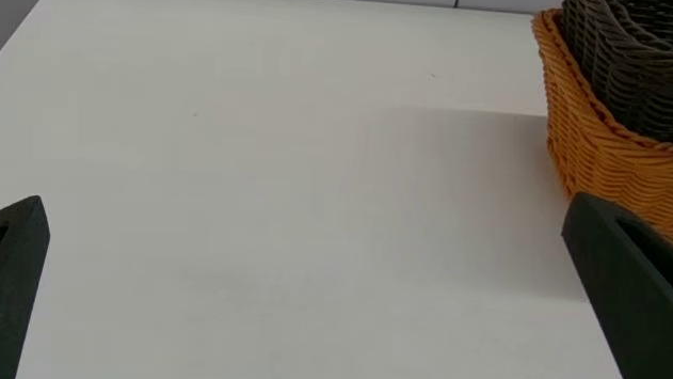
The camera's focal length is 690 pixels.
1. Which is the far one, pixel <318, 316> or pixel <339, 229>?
pixel <339, 229>
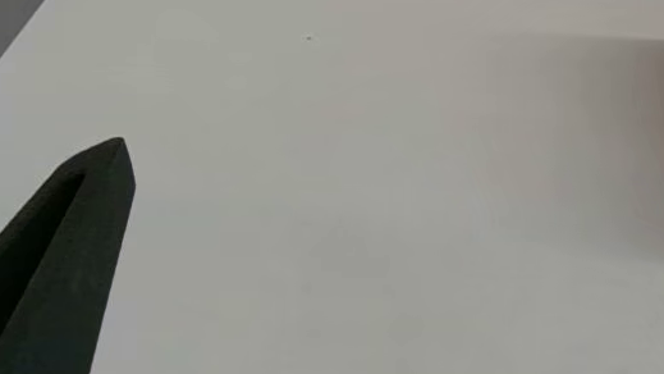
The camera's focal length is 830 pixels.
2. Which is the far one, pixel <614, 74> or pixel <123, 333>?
pixel <614, 74>
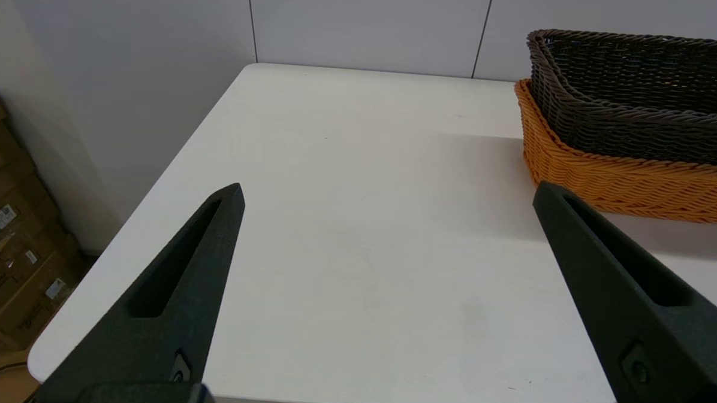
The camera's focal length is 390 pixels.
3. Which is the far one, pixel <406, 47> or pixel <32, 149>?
pixel <32, 149>
